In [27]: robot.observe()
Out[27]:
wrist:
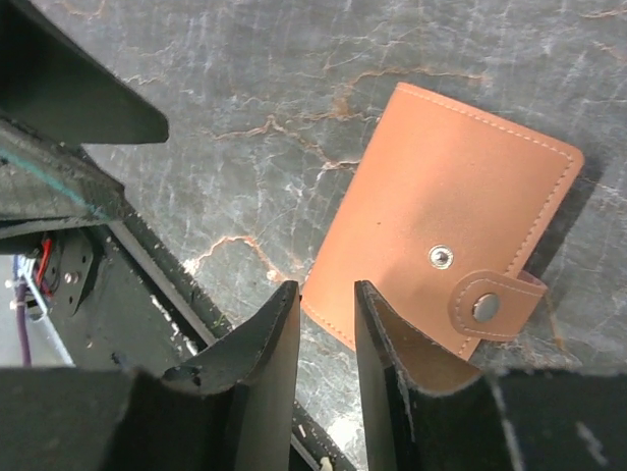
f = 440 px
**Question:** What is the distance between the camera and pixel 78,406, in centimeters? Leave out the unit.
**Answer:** 3.2

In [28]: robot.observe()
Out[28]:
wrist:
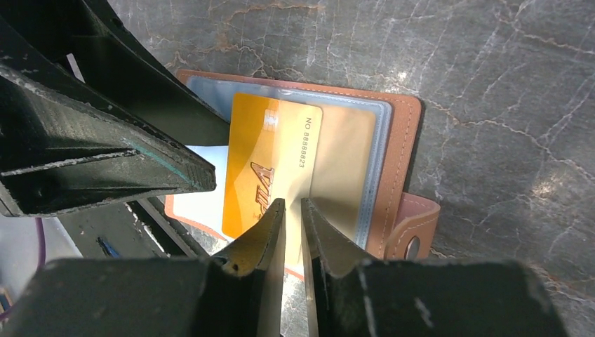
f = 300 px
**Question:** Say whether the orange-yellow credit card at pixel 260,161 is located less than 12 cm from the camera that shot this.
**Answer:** No.

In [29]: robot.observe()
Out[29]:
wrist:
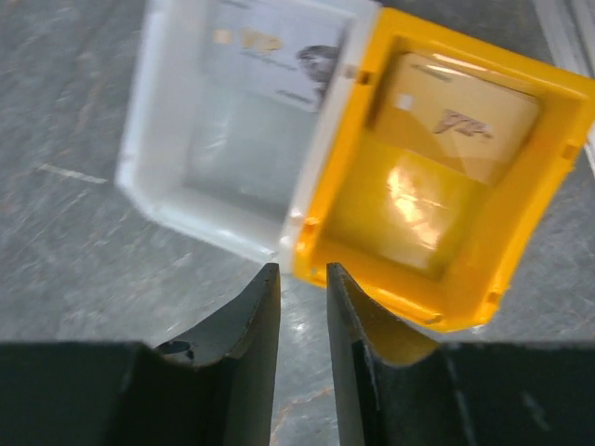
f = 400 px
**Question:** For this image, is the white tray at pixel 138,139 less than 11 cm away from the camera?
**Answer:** No.

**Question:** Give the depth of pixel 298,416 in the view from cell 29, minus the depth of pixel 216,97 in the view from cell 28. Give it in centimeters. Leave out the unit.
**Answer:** 19.3

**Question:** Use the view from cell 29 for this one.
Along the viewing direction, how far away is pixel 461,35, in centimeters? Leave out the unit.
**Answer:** 19.6

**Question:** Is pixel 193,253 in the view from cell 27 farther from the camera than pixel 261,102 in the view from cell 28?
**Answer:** Yes.

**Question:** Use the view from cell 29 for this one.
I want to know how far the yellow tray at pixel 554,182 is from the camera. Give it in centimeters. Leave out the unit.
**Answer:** 20.3

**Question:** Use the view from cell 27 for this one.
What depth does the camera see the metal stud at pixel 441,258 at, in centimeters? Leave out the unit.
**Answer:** 15.9

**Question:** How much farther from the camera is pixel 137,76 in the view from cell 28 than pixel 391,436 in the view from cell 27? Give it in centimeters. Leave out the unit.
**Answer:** 9.1

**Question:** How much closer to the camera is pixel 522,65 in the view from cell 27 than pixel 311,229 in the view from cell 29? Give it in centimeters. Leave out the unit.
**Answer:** 7.6

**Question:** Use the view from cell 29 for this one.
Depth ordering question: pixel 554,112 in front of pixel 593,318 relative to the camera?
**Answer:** Yes.

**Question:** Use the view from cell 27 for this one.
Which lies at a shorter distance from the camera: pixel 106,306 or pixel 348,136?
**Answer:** pixel 348,136

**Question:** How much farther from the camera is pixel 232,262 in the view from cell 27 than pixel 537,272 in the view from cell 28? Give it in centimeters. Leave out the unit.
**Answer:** 14.7

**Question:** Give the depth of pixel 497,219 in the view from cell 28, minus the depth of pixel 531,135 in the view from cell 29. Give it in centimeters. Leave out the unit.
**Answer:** -12.0

